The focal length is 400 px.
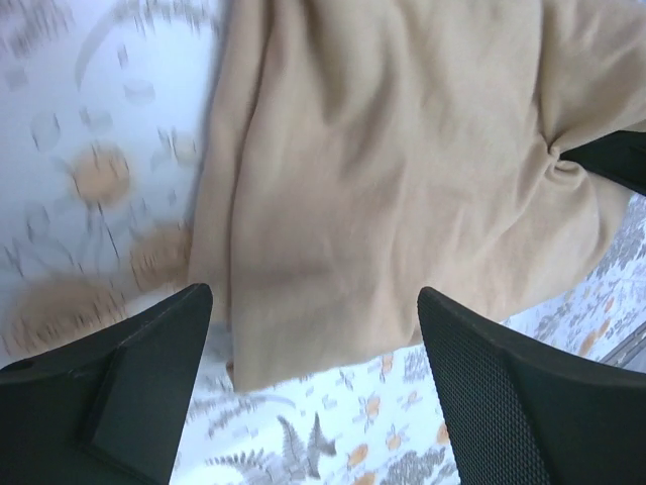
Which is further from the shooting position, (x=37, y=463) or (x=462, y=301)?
(x=462, y=301)

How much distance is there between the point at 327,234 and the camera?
17.0cm

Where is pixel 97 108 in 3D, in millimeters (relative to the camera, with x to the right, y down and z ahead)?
(-69, -44, 125)

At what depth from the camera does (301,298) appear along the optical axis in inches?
6.68

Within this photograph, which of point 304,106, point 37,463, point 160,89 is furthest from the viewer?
point 304,106

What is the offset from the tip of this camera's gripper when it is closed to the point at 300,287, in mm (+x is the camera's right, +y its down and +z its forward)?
(-5, -1, 19)

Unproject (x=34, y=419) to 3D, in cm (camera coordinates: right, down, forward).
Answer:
(-4.2, 2.6, 5.8)

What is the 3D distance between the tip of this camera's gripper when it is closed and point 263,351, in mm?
38

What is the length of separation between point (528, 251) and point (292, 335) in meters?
0.169

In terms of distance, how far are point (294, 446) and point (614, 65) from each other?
28.8 centimetres

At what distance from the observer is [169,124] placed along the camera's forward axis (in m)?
0.138

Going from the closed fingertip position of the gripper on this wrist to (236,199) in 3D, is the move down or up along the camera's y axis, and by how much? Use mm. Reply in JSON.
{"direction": "up", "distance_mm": 36}

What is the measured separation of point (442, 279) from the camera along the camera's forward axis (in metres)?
0.218

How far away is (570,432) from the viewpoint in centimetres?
6.0

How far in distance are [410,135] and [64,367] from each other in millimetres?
160

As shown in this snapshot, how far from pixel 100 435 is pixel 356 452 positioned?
243 mm

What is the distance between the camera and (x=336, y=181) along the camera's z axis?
0.169m

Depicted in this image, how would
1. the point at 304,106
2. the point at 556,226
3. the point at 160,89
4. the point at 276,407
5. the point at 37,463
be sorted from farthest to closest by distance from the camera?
the point at 556,226 > the point at 276,407 > the point at 304,106 > the point at 160,89 > the point at 37,463

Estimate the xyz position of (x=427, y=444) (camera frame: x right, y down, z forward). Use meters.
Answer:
(0.097, 0.170, 0.338)

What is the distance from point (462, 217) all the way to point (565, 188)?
8.8 centimetres

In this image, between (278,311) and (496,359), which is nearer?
(496,359)

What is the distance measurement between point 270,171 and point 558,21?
0.628 feet

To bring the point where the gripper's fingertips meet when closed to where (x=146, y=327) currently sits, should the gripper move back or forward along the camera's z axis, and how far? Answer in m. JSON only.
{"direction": "back", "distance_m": 0.051}

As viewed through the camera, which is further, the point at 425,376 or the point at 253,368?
the point at 425,376

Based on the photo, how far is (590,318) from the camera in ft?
1.529

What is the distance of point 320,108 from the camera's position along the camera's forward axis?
0.160m

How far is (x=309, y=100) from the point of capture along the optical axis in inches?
6.18
